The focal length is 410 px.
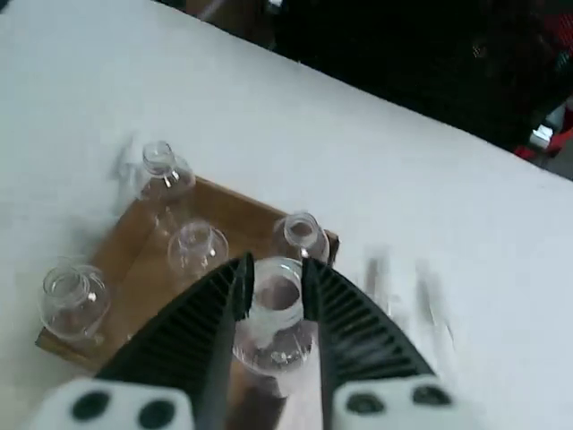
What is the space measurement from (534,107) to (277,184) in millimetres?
386

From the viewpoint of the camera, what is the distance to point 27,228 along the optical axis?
1.163 ft

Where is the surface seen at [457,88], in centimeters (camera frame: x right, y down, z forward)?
(24.7, -17.1, 57.0)

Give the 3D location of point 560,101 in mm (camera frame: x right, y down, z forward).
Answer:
(360, -141, 524)

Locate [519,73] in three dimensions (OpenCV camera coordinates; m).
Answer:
(0.308, -0.176, 0.525)

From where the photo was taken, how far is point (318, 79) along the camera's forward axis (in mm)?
494

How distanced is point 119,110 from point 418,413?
443mm

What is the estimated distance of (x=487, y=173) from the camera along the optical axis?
17.15 inches

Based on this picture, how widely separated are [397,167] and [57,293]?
13.19 inches

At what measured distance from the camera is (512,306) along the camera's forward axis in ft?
1.18

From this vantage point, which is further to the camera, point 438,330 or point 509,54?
point 509,54

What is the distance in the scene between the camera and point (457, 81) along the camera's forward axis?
22.20 inches

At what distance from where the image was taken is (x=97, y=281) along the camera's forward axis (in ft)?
0.80

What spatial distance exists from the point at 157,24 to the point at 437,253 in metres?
0.44

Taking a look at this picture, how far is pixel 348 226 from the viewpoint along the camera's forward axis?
1.271 ft

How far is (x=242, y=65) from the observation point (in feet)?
1.62

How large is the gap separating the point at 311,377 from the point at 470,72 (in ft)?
1.50

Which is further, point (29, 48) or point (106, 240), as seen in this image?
point (29, 48)

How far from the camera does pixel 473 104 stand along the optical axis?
0.58 m

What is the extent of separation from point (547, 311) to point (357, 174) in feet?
0.69

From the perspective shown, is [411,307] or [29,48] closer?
[411,307]
